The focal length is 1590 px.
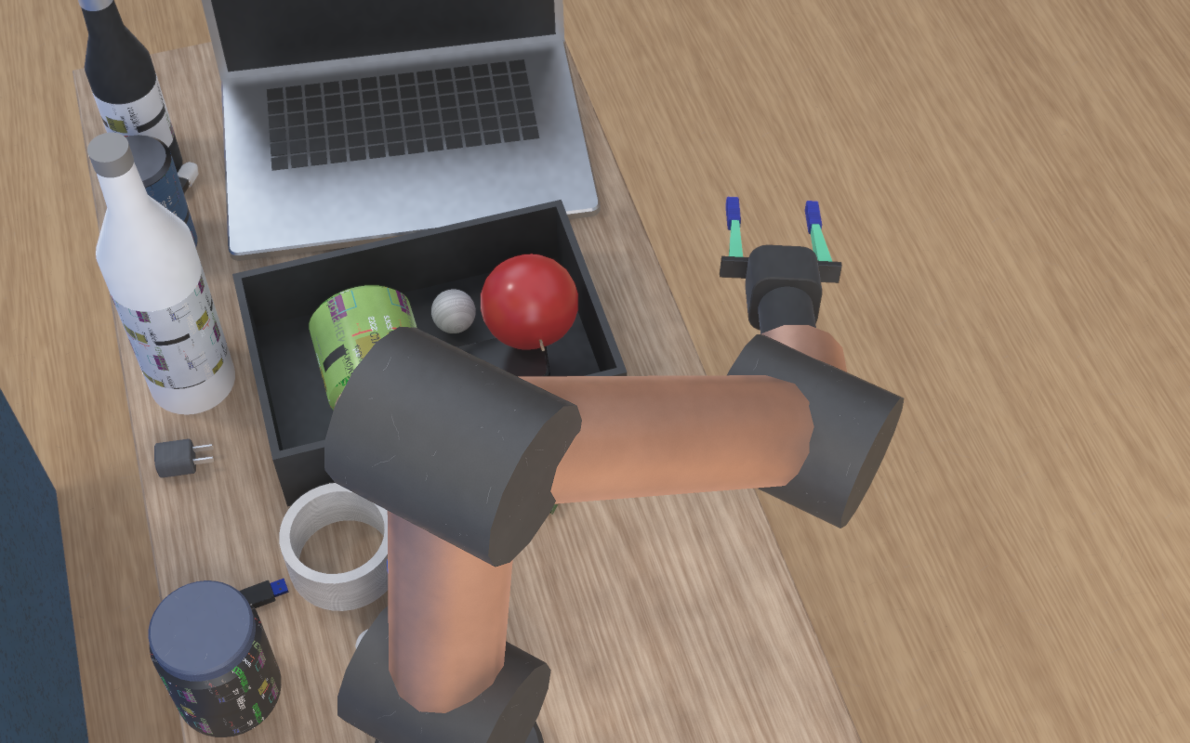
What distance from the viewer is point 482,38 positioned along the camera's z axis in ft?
5.360

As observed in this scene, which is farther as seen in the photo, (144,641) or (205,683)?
(144,641)

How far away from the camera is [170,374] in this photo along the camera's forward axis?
134.9cm

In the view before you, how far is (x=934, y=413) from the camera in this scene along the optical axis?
2.308 metres

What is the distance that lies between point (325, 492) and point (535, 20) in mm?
586

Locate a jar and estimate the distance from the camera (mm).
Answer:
(215, 658), 1140 mm

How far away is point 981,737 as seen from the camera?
2.025 metres

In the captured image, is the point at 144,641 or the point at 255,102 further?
the point at 144,641

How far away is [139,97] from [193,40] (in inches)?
53.57

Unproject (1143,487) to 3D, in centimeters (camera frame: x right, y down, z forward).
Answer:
(77.1, 16.3, 223.7)

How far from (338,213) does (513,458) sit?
2.417ft

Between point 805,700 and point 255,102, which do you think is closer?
point 805,700

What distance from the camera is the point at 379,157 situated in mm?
1557

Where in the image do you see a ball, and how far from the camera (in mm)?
[453,311], 1416 mm

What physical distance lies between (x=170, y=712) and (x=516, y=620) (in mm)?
930

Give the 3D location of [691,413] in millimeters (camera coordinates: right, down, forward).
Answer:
(59, 26, 979)

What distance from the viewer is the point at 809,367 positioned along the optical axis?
3.546 ft

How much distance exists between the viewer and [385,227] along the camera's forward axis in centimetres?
150.7

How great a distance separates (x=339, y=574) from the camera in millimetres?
1255
